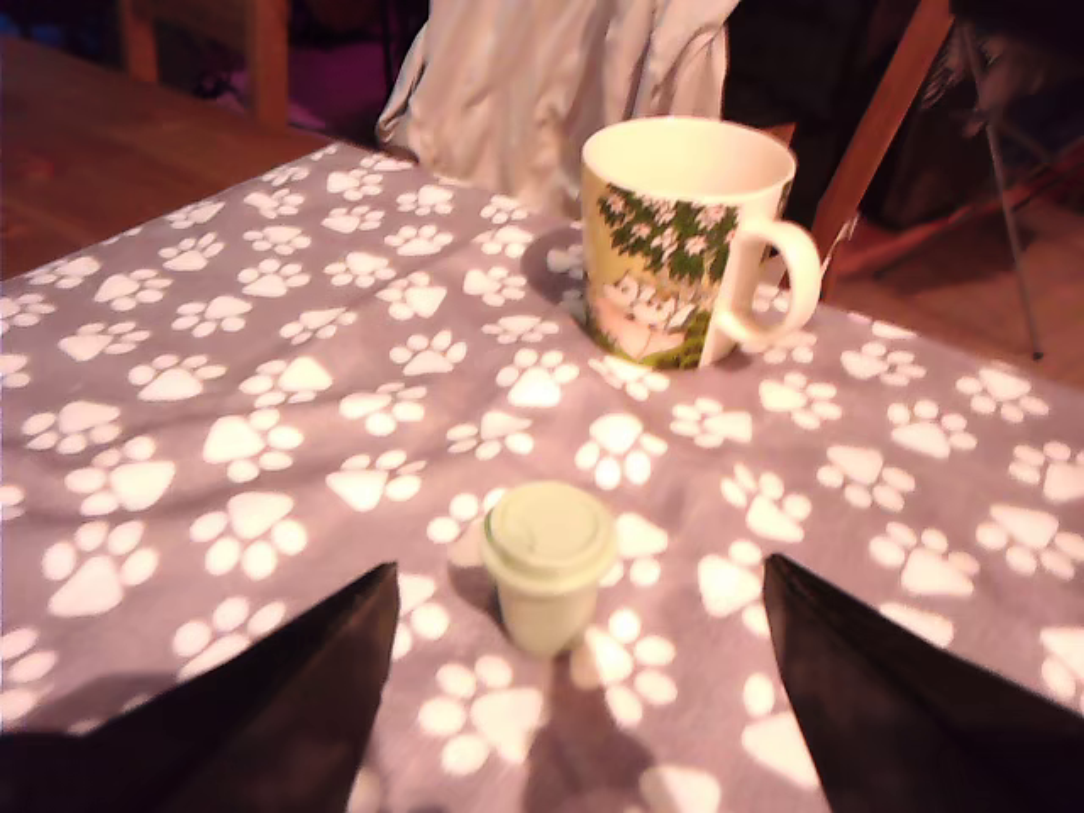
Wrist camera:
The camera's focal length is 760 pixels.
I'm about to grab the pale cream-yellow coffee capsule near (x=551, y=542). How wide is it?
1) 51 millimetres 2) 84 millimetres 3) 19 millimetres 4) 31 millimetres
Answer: 4
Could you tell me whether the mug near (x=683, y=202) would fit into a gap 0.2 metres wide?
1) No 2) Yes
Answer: 2
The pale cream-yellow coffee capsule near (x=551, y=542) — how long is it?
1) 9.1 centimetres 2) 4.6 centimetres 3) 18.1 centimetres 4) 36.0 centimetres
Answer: 2
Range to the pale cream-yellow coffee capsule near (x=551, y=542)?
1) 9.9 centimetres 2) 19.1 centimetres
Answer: 2
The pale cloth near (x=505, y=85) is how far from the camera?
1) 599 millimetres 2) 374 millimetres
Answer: 1
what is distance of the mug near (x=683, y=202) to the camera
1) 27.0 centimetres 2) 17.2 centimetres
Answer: 1
